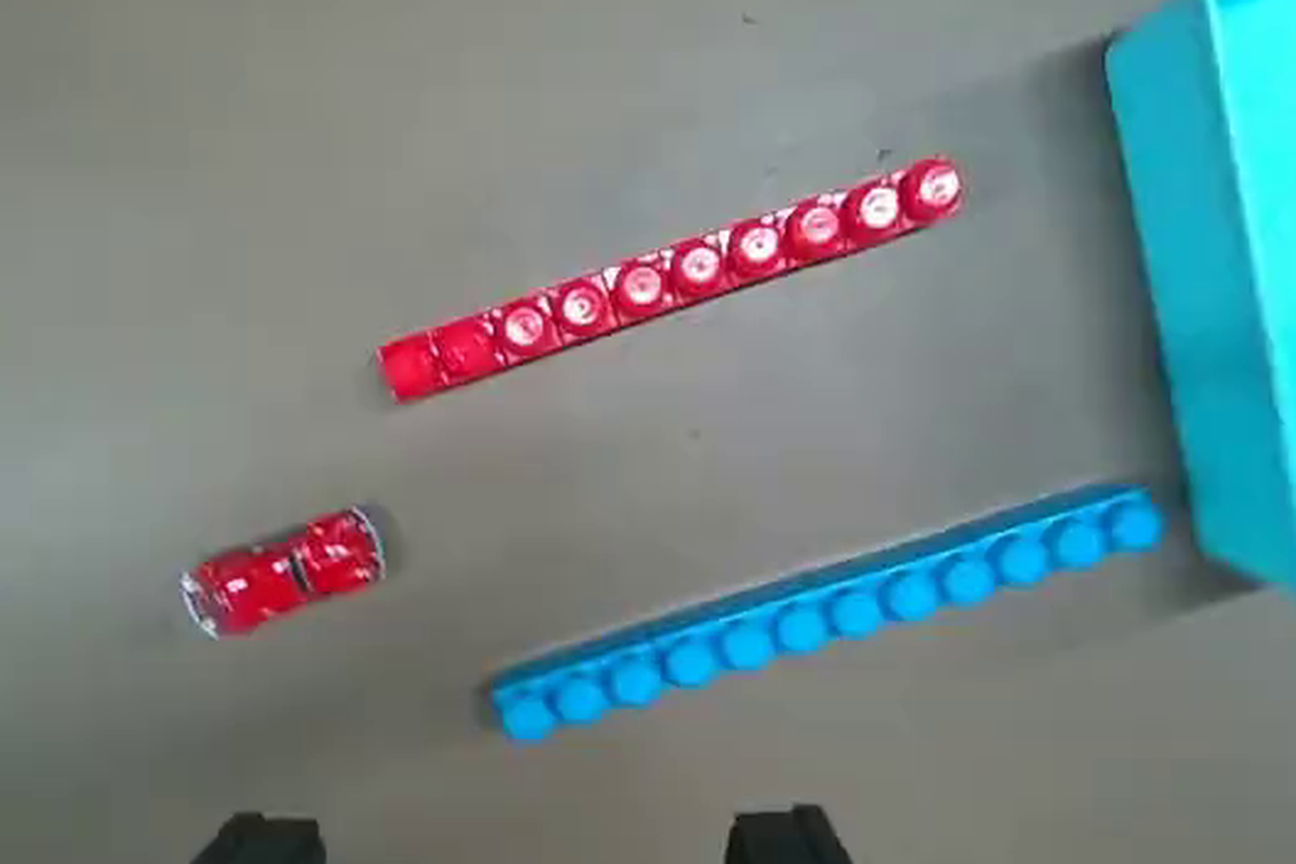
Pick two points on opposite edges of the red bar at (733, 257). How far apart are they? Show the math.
Physical span ~ 30.9 cm
Edge pixels: (384, 375), (961, 181)
Apparent span = sqrt((961 - 384)**2 + (375 - 181)**2) = 609 px
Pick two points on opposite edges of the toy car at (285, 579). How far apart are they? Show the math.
Physical span ~ 3.9 cm
Edge pixels: (271, 541), (296, 608)
Apparent span = sqrt((296 - 271)**2 + (608 - 541)**2) = 72 px
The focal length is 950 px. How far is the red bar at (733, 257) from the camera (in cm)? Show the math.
Distance from the camera = focal length * physical span / apparent span = 950 * 30.9 / 609 = 48.2 cm
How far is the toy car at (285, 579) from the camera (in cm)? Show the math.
Distance from the camera = focal length * physical span / apparent span = 950 * 3.9 / 72 = 51.5 cm
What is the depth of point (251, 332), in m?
0.528
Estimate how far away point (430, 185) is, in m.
0.515
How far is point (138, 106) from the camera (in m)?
0.504
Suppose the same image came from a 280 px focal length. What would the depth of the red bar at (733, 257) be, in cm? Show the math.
Distance from the camera = focal length * physical span / apparent span = 280 * 30.9 / 609 = 14.2 cm
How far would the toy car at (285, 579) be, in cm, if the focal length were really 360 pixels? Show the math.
Distance from the camera = focal length * physical span / apparent span = 360 * 3.9 / 72 = 19.5 cm
